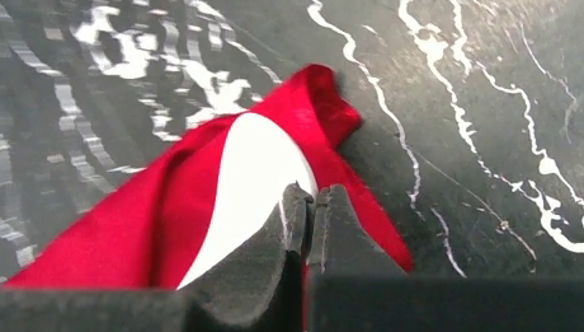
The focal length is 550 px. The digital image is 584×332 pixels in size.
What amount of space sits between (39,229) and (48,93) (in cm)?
7.2

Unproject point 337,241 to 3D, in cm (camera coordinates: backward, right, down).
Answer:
(-10.2, 0.9, 1.4)

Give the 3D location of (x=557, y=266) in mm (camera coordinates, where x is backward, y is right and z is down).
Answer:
(-225, 112, 42)

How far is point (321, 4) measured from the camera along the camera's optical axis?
244 millimetres

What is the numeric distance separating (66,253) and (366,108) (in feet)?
0.52

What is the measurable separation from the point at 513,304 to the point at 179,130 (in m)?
0.25

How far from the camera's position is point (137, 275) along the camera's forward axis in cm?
25.4

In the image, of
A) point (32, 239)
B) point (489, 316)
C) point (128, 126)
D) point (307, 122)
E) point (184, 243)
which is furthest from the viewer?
point (32, 239)

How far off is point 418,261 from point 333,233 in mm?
148

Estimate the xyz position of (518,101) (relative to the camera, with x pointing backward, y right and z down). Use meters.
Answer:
(-0.222, 0.095, -0.027)

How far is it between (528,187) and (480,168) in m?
0.02

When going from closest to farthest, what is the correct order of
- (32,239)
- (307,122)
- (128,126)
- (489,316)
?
(489,316) → (307,122) → (128,126) → (32,239)

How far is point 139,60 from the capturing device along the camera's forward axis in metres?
0.28

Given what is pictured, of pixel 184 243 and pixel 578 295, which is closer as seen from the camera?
pixel 578 295

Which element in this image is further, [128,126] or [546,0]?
[128,126]

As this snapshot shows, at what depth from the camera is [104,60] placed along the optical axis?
282 mm

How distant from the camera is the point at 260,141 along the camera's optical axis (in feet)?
0.64

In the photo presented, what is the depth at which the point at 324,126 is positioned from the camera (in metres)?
0.23

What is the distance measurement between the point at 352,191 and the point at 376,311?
0.18m

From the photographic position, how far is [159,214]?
0.817 ft

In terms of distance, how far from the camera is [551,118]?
219 mm

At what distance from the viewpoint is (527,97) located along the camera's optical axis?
221 millimetres

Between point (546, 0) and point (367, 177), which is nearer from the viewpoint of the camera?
point (546, 0)
